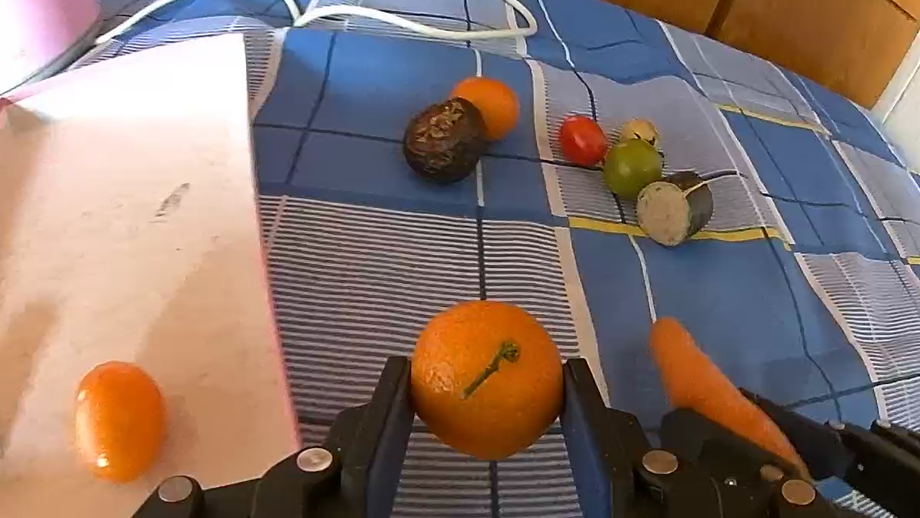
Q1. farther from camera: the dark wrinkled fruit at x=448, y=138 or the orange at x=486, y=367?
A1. The dark wrinkled fruit

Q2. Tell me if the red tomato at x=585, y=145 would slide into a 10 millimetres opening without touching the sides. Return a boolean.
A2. False

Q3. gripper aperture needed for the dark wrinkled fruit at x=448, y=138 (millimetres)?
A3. 41 millimetres

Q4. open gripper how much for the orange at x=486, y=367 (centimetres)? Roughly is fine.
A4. 4 centimetres

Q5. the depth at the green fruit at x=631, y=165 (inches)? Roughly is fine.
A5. 9 inches

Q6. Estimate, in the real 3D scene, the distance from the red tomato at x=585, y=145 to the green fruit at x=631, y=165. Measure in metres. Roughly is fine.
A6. 0.03 metres

